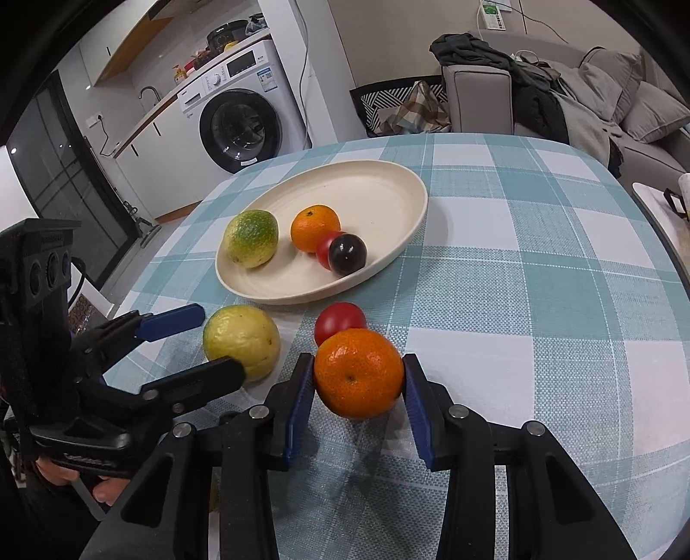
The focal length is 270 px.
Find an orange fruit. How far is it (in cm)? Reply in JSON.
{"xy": [358, 368], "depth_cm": 10.3}
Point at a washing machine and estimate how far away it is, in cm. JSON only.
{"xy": [233, 117], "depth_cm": 105.1}
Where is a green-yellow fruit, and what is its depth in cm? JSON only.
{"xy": [243, 333], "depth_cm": 13.3}
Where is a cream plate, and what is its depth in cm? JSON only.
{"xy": [379, 201], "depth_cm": 24.2}
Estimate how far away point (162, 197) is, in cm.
155.5
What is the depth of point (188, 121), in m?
0.932
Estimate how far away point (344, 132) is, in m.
1.103
